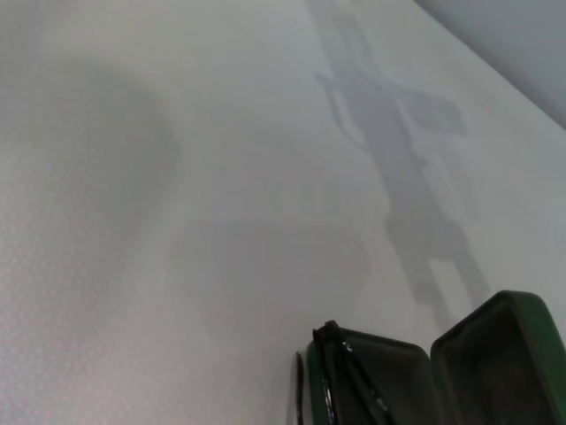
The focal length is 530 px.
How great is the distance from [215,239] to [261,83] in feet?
0.42

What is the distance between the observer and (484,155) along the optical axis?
466mm

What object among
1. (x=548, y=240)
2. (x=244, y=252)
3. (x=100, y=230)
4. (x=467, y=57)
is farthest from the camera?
(x=467, y=57)

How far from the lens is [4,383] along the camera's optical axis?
16.9cm

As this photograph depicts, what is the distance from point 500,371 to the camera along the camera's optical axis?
0.742ft

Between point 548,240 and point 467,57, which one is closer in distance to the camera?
point 548,240

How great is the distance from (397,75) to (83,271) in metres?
0.33

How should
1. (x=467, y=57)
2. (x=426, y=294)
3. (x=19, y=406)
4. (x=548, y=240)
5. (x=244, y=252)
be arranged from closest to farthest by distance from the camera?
1. (x=19, y=406)
2. (x=244, y=252)
3. (x=426, y=294)
4. (x=548, y=240)
5. (x=467, y=57)

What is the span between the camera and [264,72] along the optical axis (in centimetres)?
34.5

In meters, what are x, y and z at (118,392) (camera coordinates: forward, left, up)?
(0.187, 0.059, -0.062)

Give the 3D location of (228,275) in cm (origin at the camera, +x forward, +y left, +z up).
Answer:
(24.1, 2.7, -2.8)

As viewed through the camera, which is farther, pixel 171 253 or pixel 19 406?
pixel 171 253

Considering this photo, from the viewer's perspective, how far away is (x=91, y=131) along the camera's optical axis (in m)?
0.24

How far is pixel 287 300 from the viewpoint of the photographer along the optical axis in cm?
25.3

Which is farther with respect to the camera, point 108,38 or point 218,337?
point 108,38

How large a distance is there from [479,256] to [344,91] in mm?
150

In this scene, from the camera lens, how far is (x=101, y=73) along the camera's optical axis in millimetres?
263

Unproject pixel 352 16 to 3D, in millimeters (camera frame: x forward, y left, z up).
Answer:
(465, -54, 171)

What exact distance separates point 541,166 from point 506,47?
0.492 feet

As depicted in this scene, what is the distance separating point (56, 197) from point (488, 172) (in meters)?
0.35

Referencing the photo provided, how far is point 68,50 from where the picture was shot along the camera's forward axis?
25.8 centimetres

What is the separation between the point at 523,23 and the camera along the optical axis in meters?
0.57

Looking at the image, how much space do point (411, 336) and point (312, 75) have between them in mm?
191
